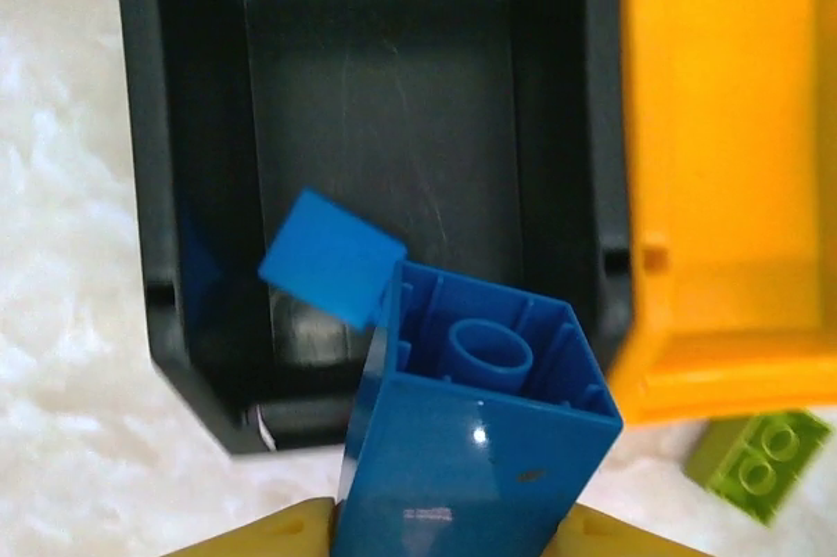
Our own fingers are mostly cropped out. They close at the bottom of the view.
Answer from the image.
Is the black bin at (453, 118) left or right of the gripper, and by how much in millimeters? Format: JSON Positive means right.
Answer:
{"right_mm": 5}
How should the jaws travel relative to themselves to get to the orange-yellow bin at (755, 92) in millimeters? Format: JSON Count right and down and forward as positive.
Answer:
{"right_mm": 125, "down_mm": -63, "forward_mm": 164}
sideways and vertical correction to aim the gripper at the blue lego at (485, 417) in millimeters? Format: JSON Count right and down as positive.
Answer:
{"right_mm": 6, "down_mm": -29}
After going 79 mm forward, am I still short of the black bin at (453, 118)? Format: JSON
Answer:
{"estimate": true}
